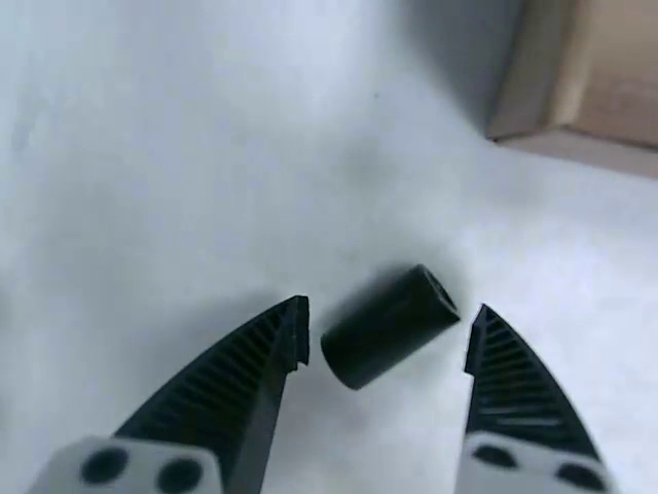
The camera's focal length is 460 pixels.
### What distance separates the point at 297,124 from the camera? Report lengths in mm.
126 millimetres

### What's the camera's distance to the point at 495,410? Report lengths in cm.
8.8 centimetres

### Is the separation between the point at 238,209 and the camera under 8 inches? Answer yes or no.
Yes

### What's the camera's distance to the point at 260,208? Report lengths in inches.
5.2 inches

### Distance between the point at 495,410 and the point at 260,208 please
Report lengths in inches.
3.1 inches

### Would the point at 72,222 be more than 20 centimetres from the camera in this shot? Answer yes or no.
No

